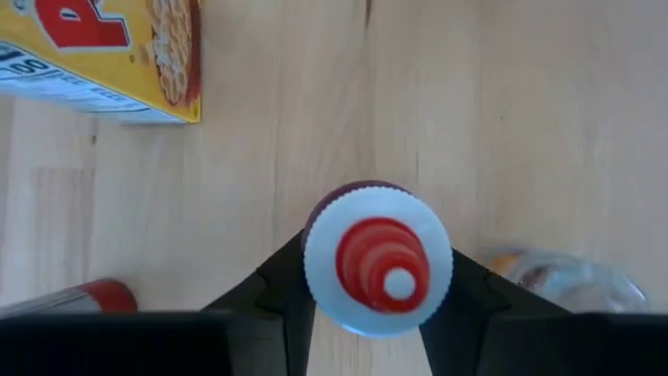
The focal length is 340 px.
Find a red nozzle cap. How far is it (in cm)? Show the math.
Location: (381, 256)
Edge pixels: (382, 217), (382, 311)
Apparent size = 311 - 217 = 94 px
Physical size ≈ 1.6 cm
Distance = focal length × physical size / apparent size = 340 × 1.6 / 94 = 5.8 cm
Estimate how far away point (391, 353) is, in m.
0.15
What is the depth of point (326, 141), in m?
0.16
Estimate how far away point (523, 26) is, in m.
0.16
